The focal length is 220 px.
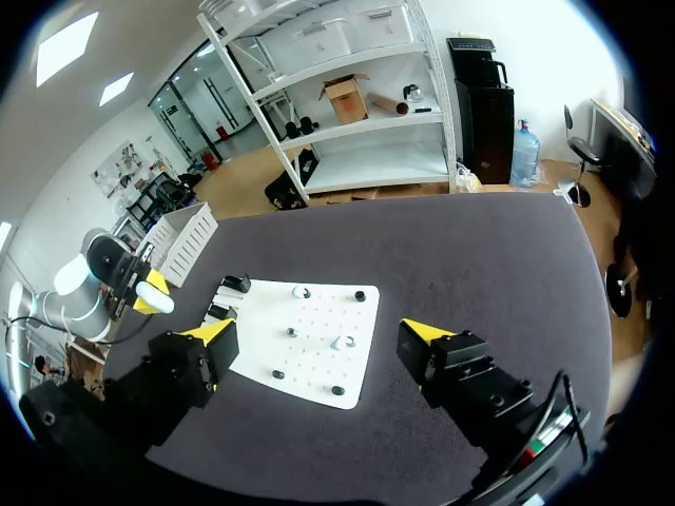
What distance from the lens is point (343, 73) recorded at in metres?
1.258

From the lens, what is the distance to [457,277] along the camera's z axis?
0.822 ft

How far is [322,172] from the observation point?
5.884 feet

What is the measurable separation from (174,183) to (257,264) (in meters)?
2.791

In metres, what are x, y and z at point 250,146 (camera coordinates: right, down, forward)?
(-1.378, -1.869, 3.724)

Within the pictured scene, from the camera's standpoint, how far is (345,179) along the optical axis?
158.8 centimetres

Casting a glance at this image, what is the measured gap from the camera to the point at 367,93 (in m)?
1.344

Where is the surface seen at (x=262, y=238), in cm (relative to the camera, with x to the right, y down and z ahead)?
(-13.1, -1.5, 46.0)

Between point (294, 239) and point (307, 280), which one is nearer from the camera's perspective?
point (307, 280)

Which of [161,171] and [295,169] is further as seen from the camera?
[161,171]

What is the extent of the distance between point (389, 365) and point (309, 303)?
140mm

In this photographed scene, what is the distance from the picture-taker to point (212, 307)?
1.096 feet

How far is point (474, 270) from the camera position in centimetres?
24.5

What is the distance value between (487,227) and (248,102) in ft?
4.911

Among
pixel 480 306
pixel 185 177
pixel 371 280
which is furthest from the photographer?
pixel 185 177

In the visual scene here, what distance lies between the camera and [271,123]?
327.0 centimetres

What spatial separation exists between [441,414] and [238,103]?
4.167m

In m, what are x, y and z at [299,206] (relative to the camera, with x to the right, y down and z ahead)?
(-0.211, -0.333, 1.844)

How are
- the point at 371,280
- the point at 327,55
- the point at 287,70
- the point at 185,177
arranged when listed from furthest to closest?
1. the point at 185,177
2. the point at 287,70
3. the point at 327,55
4. the point at 371,280

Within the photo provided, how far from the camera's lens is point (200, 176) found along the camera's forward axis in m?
4.058

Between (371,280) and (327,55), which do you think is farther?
(327,55)

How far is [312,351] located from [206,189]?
3.875 metres

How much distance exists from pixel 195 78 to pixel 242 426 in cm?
457.7
